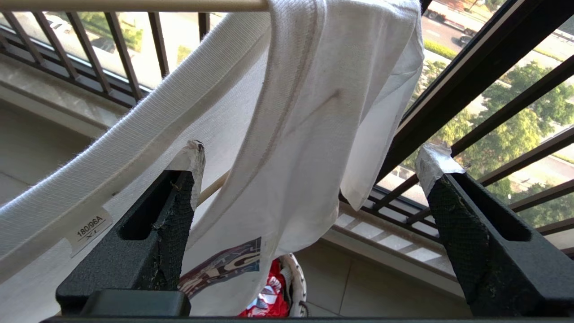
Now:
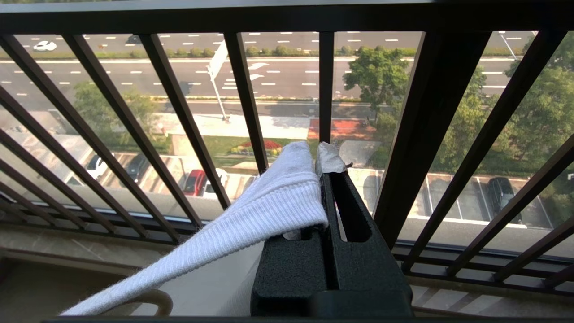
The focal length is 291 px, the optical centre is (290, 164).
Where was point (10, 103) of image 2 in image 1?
out of view
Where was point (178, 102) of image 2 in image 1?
out of view
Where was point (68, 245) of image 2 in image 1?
[54, 91]
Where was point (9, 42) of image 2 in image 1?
out of view
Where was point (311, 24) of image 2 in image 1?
out of view
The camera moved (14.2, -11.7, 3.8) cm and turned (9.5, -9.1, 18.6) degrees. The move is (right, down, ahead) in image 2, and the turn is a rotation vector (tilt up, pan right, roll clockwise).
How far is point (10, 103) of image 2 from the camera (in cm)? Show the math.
In image 1: out of view, so can't triangulate
Estimated depth ~ 51.4 cm
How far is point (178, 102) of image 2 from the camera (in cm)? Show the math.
In image 1: out of view, so can't triangulate
Estimated depth ~ 45.0 cm
